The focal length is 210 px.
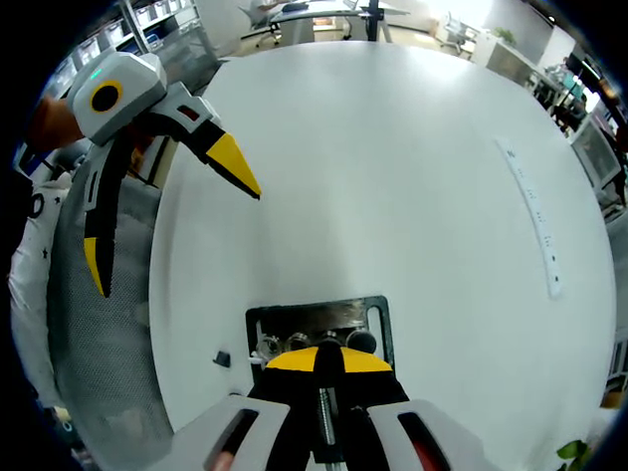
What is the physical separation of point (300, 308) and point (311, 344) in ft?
0.09

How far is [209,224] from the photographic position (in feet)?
0.78

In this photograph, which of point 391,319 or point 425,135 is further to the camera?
point 425,135

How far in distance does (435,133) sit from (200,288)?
38.7 centimetres

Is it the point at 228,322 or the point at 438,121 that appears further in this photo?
the point at 438,121

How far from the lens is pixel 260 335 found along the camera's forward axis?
187 millimetres

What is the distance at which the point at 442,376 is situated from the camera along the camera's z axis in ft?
0.50

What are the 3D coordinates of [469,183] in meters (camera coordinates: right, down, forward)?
(0.211, -0.075, 0.226)

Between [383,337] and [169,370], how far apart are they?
0.26 meters

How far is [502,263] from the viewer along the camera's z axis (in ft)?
0.61

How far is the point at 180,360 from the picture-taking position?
0.18m

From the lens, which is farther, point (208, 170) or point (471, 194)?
point (208, 170)

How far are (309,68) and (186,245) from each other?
42.1 centimetres

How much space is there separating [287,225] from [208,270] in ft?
0.34

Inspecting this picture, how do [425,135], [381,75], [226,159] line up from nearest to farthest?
1. [226,159]
2. [425,135]
3. [381,75]

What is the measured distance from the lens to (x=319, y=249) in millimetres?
214

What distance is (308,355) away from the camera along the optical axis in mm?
90

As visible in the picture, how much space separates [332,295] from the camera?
19.7cm

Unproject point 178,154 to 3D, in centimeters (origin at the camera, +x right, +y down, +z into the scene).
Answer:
(-23.8, -14.4, 29.7)

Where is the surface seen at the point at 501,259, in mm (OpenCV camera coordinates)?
(234, 26, 187)

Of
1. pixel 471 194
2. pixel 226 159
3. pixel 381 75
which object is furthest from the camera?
pixel 381 75

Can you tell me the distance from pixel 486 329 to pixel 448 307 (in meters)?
0.07

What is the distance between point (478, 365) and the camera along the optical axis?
149 millimetres
